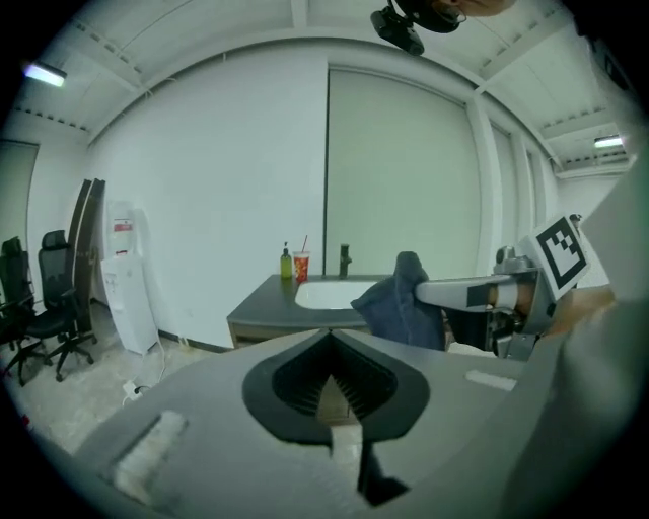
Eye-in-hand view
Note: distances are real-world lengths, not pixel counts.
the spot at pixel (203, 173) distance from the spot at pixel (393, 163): 133.3 cm.
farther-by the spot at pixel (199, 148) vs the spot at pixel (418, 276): 59.7 cm.
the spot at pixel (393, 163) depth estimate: 94.9 cm.
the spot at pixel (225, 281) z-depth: 90.6 cm.
